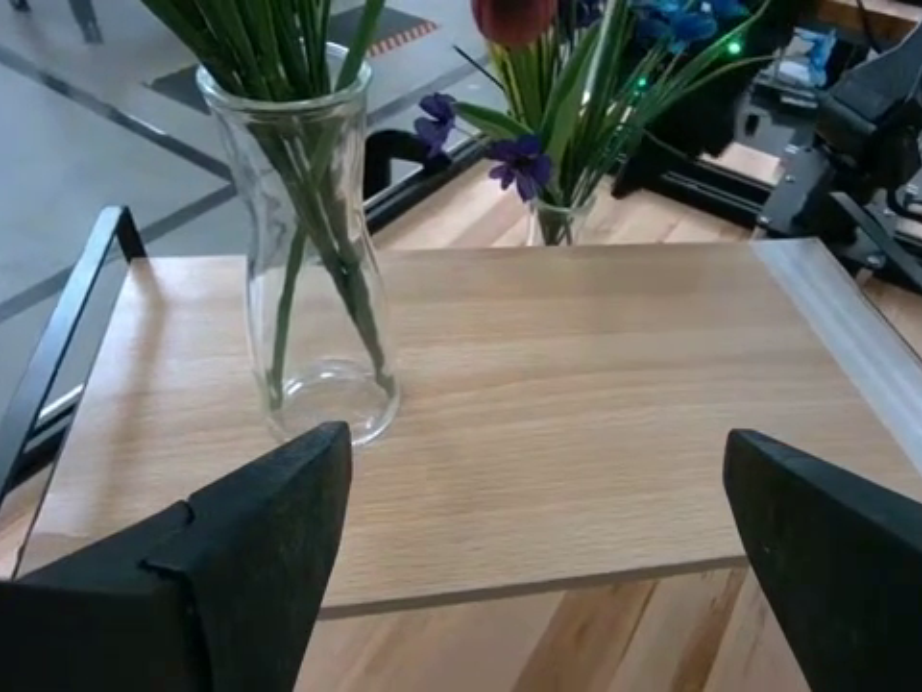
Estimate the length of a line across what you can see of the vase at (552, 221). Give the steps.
Actual size ≈ 3.8 cm
Opposite edges: (529, 221), (586, 221)
Size in pixels = 586 - 529 = 57 px
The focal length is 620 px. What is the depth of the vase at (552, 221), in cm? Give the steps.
Depth = focal length · actual size / size in pixels = 620 · 3.8 / 57 = 41.3 cm
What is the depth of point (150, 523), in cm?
6.9
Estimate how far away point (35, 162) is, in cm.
212.9
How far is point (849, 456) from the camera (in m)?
0.277
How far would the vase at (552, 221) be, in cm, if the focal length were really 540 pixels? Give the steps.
Depth = focal length · actual size / size in pixels = 540 · 3.8 / 57 = 36.0 cm
